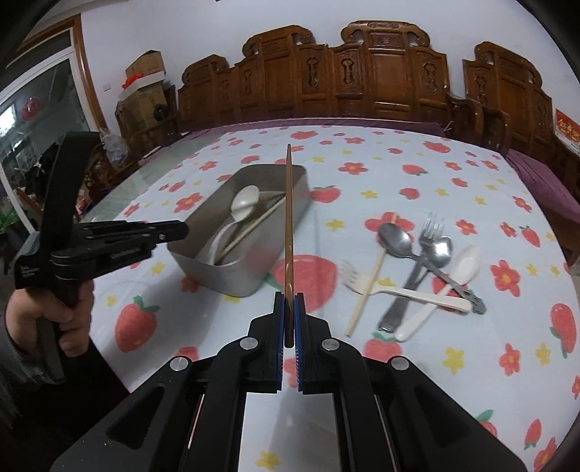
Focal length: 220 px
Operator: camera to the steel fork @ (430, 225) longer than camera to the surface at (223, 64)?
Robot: No.
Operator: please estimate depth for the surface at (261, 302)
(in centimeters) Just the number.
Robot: 23.1
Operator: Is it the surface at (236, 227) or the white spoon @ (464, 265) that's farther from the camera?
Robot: surface at (236, 227)
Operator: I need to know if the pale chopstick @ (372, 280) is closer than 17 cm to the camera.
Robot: No.
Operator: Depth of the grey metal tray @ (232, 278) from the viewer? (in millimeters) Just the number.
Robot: 216
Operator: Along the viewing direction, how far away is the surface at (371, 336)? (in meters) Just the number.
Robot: 0.182
